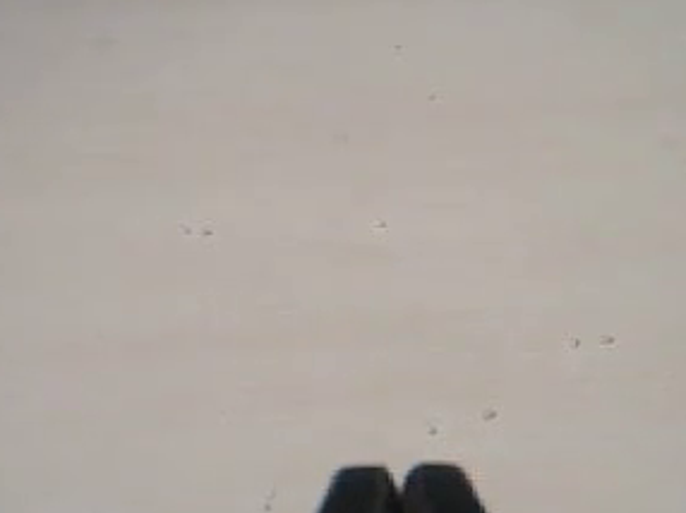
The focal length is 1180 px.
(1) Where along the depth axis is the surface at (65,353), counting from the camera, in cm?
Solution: 40.6 centimetres
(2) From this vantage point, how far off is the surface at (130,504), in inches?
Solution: 13.7 inches
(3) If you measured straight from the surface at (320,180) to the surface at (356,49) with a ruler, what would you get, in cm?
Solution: 12.1 centimetres
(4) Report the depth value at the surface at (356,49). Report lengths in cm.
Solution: 58.3 centimetres
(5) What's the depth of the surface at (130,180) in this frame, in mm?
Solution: 494 millimetres
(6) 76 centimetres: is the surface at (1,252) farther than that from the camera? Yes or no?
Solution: no
